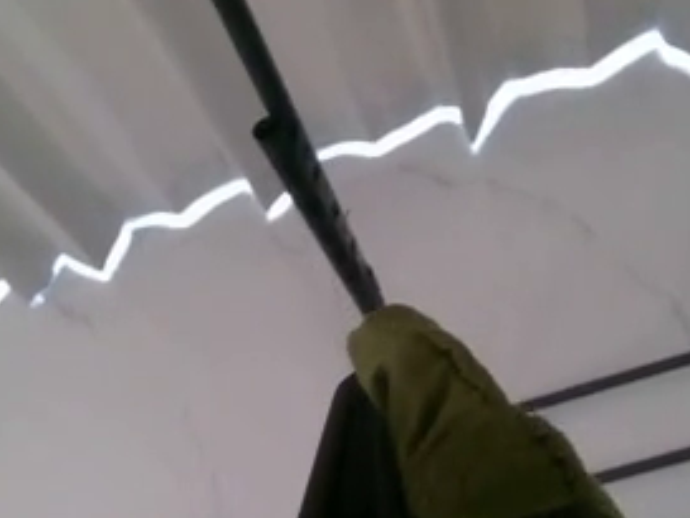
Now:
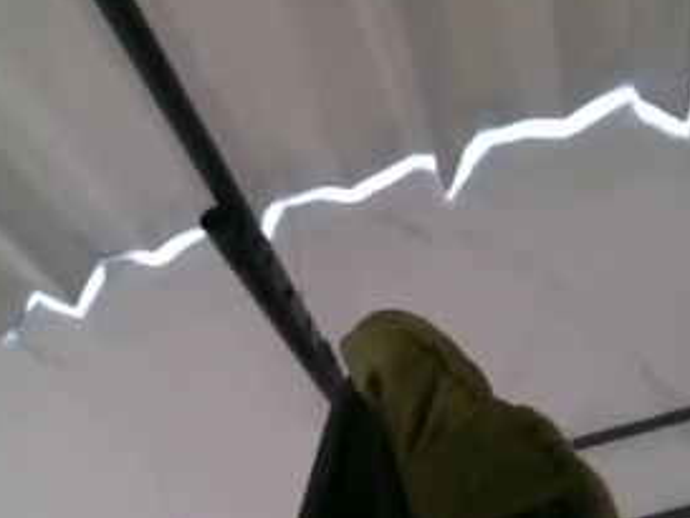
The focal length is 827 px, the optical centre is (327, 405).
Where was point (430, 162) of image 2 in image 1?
[456, 115]
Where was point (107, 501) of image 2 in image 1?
[141, 454]
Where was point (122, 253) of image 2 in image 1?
[148, 216]
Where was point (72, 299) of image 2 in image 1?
[98, 263]
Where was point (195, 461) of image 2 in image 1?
[228, 412]
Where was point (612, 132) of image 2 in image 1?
[639, 79]
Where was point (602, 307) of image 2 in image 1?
[631, 249]
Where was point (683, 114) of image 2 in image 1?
out of view
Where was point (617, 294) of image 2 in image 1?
[646, 236]
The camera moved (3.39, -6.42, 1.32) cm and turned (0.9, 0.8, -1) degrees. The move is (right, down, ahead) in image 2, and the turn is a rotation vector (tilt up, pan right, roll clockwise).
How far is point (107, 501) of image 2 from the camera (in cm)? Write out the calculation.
Match in image 1: (141, 454)
Lens distortion: small
With the camera's turn undone = (141, 454) rotated by (-0.9, -0.8, 1) degrees = (128, 464)
Shift in y = 464 - 501 = -37 px
Pixels from centre = 464 - 405 = 59 px
Depth = (focal length × move down - pixels from centre × move ahead) / shift = (827 × (-6.42) - 59 × 1.32) / (-37) = (-5309.34 - 77.88) / (-37) = -5387.22 / (-37) = 145.6 cm
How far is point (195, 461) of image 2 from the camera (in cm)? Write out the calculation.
Match in image 1: (228, 412)
Lens distortion: small
With the camera's turn undone = (228, 412) rotated by (-0.9, -0.8, 1) degrees = (216, 423)
Shift in y = 423 - 461 = -38 px
Pixels from centre = 423 - 405 = 18 px
Depth = (focal length × move down - pixels from centre × move ahead) / shift = (827 × (-6.42) - 18 × 1.32) / (-38) = (-5309.34 - 23.76) / (-38) = -5333.1 / (-38) = 140.3 cm
